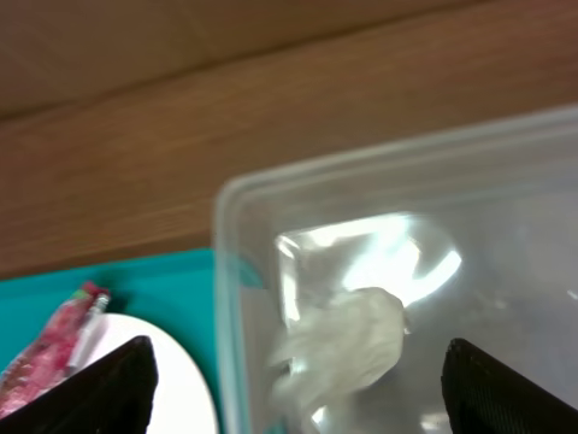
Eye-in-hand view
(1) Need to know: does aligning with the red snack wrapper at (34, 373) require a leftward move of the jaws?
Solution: Yes.
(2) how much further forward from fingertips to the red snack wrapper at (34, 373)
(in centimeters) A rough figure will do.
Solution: 14
